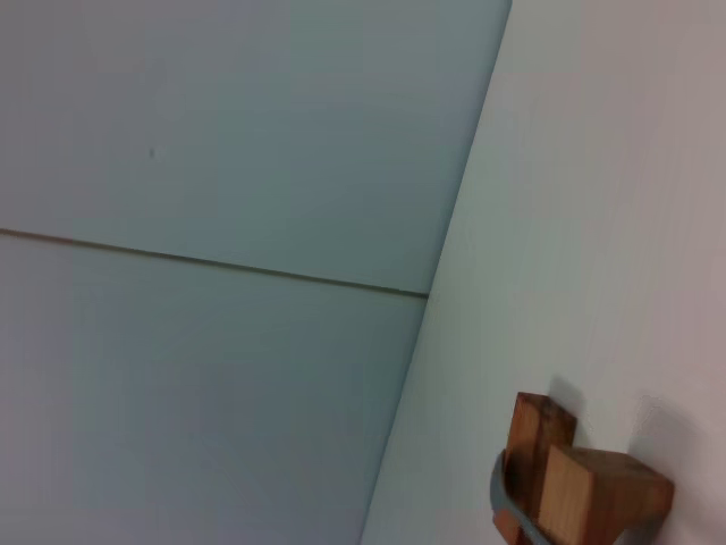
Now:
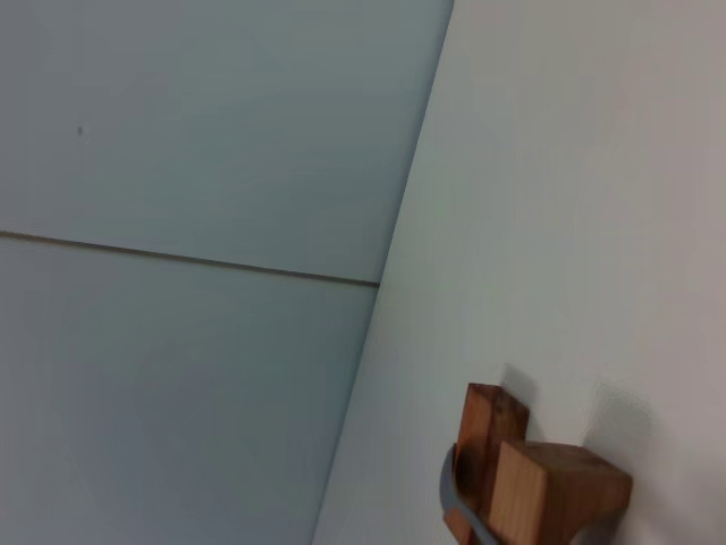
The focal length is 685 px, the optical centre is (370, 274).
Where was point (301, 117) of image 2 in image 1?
[355, 136]
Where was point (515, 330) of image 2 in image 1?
[563, 343]
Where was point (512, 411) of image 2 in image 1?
[559, 419]
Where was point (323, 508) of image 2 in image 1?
[372, 510]
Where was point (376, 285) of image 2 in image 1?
[425, 296]
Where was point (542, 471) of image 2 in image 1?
[589, 475]
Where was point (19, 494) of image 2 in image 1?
[89, 489]
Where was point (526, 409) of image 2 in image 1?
[574, 418]
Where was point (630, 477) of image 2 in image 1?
[672, 482]
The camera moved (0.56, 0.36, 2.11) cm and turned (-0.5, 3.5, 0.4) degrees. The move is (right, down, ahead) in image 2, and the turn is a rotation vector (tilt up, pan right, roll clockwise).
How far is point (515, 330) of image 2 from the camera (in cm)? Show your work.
Match in image 1: (563, 343)
Lens distortion: small
Corrected for the turn = (563, 343) rotated by (0.5, -3.5, -0.4) degrees = (519, 335)
Parallax in y = 335 − 330 = 5 px, too small to triangulate
Depth ≈ 28.8 cm
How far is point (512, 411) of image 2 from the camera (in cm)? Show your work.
Match in image 1: (559, 419)
Lens distortion: small
Corrected for the turn = (559, 419) rotated by (0.5, -3.5, -0.4) degrees = (515, 410)
Parallax in x = 515 − 512 = 3 px, too small to triangulate
Depth ≈ 26.5 cm
